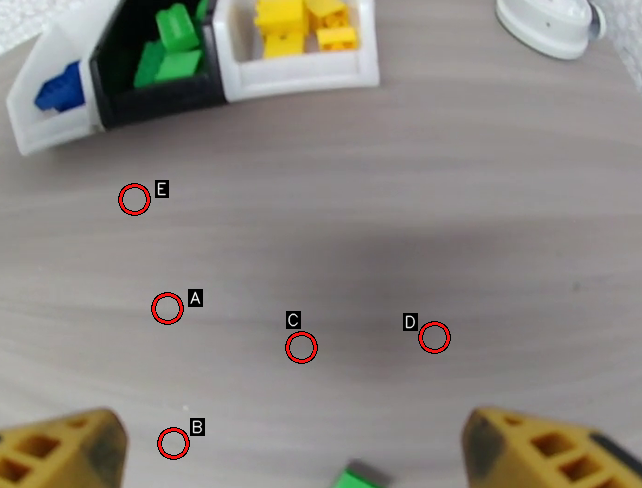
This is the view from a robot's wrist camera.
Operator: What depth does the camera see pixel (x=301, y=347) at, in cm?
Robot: Approximately 24.0 cm.
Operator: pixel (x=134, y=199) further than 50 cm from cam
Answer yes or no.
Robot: no
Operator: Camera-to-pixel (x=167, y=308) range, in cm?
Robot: It's 25.9 cm away.
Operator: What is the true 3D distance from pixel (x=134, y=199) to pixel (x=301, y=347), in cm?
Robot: 18.3 cm
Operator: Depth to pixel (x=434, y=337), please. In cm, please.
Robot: Somewhere near 23.3 cm.
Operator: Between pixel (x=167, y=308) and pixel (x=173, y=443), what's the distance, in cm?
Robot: approx 9.7 cm
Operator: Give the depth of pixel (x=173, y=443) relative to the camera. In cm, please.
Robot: 22.4 cm.
